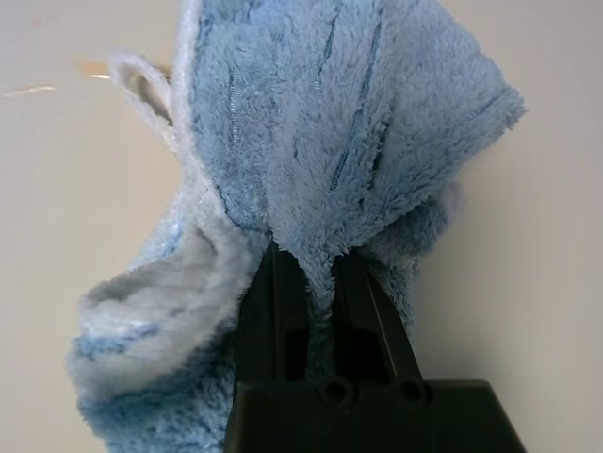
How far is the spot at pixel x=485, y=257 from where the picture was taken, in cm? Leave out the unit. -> 16.1
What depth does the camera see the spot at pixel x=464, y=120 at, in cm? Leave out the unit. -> 11.2
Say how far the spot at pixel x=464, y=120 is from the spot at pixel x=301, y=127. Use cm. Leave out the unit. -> 5.0
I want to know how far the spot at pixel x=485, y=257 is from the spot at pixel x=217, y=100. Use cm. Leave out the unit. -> 12.8
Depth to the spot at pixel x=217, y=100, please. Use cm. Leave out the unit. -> 12.0
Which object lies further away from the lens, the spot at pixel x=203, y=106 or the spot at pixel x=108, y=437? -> spot at pixel x=203, y=106
